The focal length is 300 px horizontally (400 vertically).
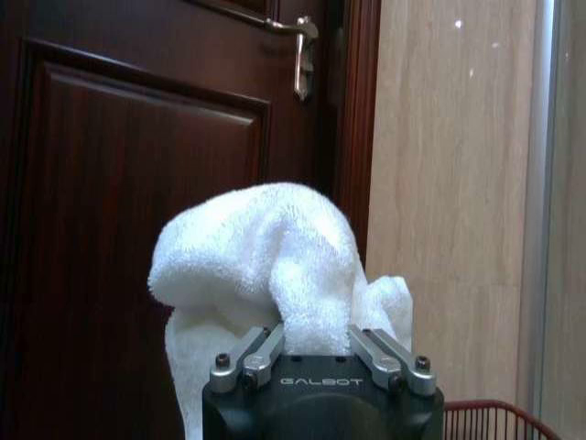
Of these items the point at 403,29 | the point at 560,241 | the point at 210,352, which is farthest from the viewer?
the point at 560,241

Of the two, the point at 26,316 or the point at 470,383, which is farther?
the point at 470,383

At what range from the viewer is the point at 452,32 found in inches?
27.98

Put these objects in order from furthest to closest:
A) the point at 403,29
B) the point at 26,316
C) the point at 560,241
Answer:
the point at 560,241 → the point at 403,29 → the point at 26,316

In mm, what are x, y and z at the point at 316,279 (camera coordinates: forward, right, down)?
(182, 10, 25)

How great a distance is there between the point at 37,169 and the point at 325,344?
2.007ft

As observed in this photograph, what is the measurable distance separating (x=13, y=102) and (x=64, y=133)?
3.14 inches

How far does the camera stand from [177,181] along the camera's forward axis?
1.992ft

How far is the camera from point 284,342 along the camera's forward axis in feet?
0.564

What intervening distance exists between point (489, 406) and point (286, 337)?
2.274 feet

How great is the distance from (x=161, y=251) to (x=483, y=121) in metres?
0.791

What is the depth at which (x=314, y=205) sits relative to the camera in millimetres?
197

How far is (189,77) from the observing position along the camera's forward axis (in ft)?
2.007

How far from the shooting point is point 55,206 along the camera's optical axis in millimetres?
540

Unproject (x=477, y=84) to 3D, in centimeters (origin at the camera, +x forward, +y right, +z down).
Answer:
(73.4, 43.5, -25.3)

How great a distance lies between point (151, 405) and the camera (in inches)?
23.50

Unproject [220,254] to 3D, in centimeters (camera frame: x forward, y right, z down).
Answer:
(19.3, -5.1, 1.5)

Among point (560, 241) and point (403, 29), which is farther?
point (560, 241)

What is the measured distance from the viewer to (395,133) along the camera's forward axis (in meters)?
0.654

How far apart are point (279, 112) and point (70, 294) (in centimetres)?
49.0

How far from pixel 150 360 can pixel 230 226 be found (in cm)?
51.1

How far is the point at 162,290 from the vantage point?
0.684 ft
